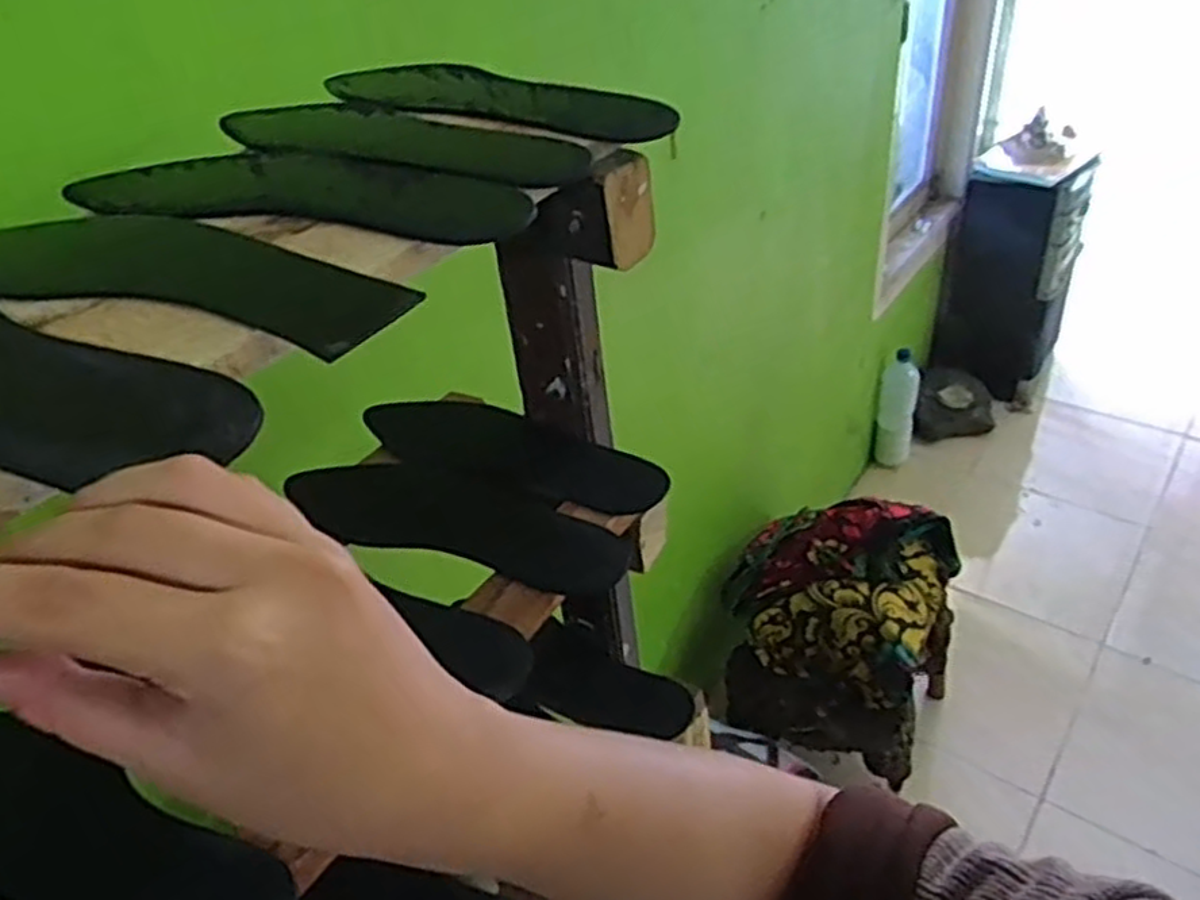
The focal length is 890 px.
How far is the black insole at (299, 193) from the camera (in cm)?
39.9
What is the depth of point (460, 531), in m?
0.56
